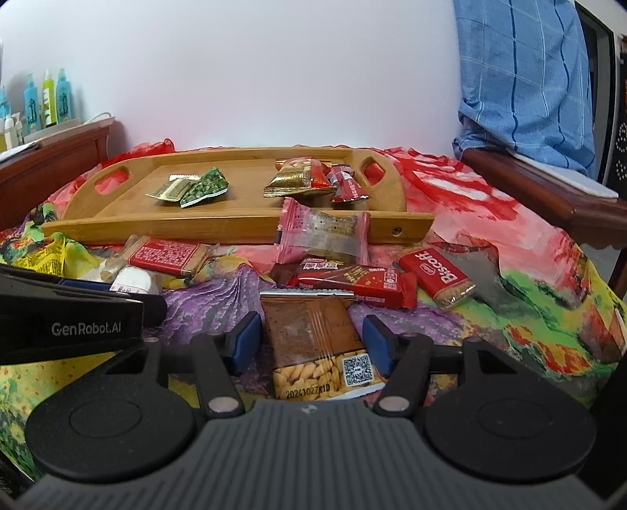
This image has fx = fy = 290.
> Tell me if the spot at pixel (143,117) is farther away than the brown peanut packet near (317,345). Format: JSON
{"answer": true}
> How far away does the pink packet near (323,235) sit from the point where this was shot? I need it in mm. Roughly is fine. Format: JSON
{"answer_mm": 194}
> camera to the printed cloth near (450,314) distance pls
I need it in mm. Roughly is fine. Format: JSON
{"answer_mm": 169}
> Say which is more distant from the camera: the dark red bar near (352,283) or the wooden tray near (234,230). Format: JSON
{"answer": "wooden tray"}
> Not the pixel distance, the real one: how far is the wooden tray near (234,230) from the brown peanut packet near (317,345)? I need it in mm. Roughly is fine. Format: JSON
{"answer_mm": 114}
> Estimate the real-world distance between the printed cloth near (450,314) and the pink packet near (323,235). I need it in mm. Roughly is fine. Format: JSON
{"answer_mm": 99}
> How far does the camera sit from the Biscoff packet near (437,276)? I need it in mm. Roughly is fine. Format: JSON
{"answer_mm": 185}
